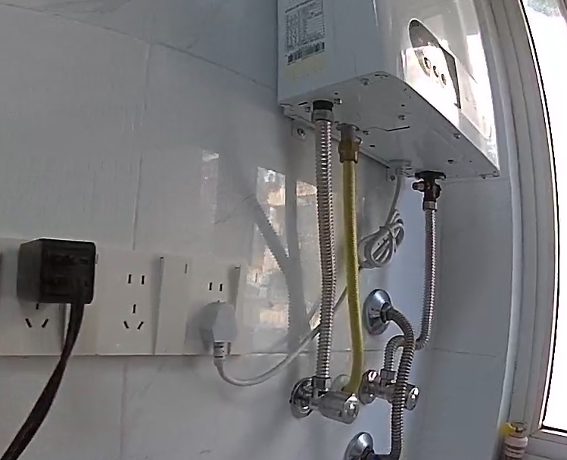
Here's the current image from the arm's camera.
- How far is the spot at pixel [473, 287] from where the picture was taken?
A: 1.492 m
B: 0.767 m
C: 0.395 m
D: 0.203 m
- B: 0.767 m
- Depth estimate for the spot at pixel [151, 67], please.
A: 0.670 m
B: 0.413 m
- B: 0.413 m
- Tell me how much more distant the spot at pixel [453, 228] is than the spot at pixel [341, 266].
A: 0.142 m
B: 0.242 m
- B: 0.242 m
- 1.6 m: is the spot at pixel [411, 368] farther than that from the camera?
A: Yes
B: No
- B: No
